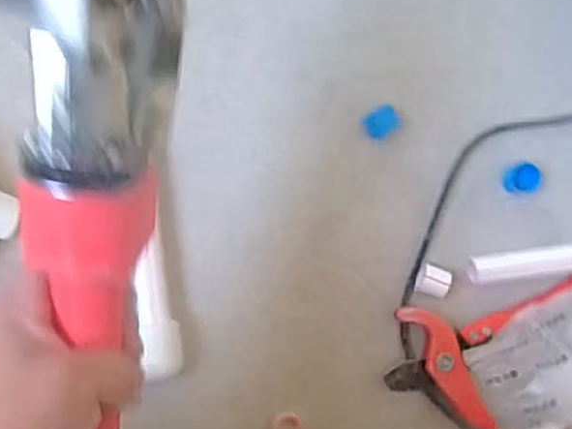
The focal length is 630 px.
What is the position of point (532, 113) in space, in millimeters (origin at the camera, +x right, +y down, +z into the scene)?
(221, -88, 577)

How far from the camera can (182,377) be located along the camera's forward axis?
21.28 inches

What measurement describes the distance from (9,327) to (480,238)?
1.363 feet

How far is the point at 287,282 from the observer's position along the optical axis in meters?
0.561

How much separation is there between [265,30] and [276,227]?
0.559 ft

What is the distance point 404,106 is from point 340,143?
68 millimetres

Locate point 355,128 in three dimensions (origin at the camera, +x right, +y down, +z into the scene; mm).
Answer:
(62, -74, 567)

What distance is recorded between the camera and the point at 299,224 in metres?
0.561

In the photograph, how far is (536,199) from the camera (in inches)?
22.56

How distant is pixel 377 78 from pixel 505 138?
12.6cm

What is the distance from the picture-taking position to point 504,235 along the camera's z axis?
0.573 m

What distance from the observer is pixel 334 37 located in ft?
1.891

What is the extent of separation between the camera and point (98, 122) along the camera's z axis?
26.9cm

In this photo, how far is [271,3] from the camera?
22.46 inches

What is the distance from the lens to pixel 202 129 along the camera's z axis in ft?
1.778

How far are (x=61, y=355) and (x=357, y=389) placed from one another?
0.330 metres

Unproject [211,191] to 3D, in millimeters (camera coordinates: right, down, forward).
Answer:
(-63, -18, 545)

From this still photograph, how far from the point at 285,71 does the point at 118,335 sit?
31.6 centimetres
